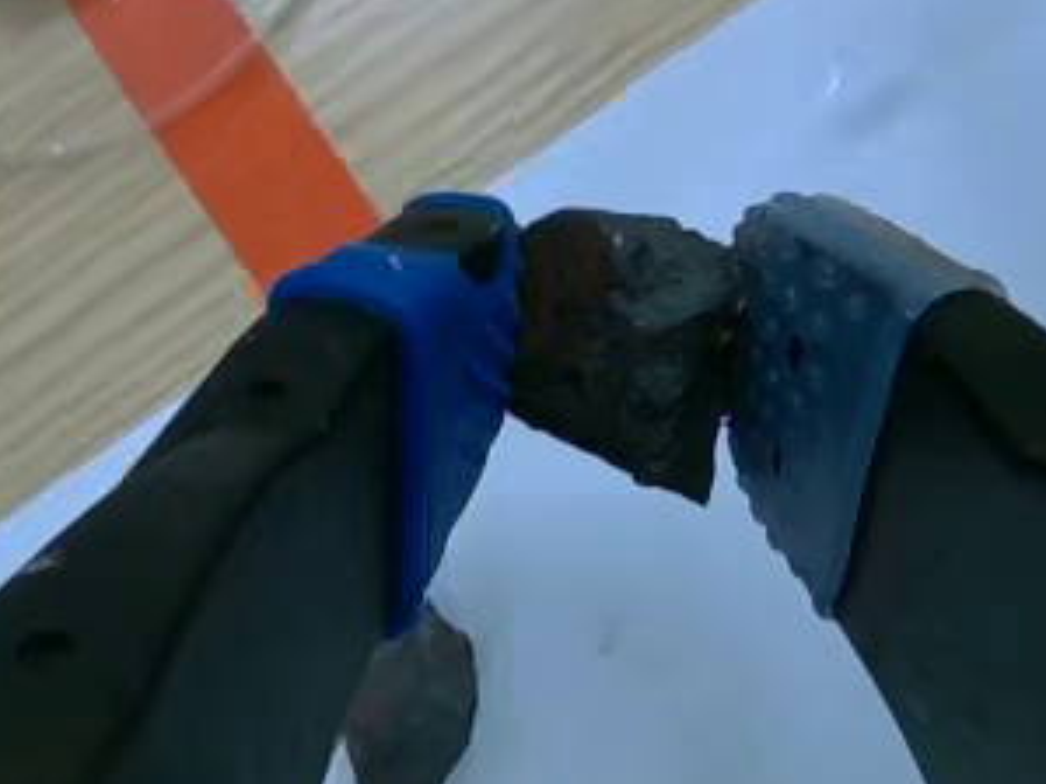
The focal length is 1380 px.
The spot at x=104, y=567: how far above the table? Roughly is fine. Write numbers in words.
eleven centimetres
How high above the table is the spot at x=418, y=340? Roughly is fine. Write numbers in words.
eight centimetres
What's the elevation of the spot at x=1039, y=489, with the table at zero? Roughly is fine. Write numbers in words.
ten centimetres
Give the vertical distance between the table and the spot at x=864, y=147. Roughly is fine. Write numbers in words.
zero centimetres
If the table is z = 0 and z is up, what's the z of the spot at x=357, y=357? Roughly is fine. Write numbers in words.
eight centimetres
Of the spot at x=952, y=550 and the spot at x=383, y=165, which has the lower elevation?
the spot at x=383, y=165
